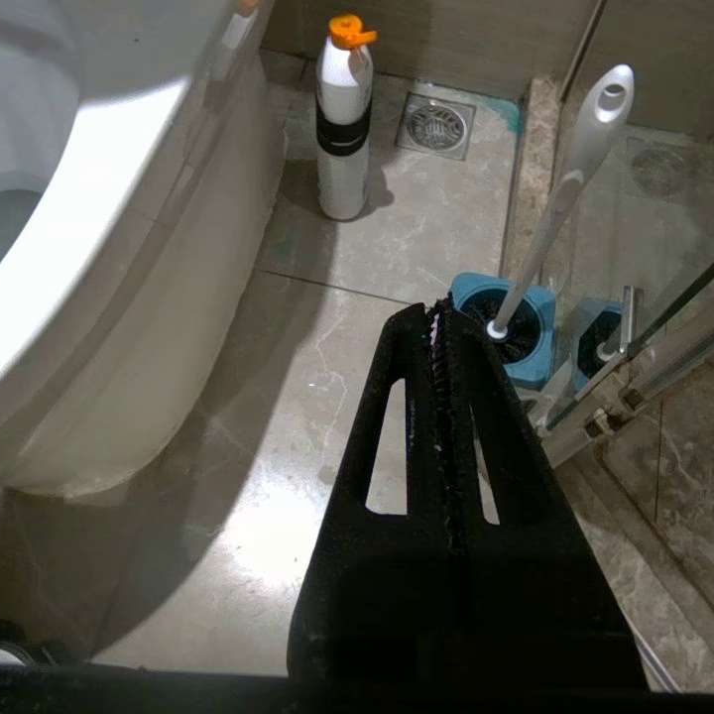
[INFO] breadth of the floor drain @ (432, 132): 10cm
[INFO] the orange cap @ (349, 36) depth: 59cm
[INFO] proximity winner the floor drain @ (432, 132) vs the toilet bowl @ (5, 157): the toilet bowl
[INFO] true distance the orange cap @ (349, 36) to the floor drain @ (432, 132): 33cm
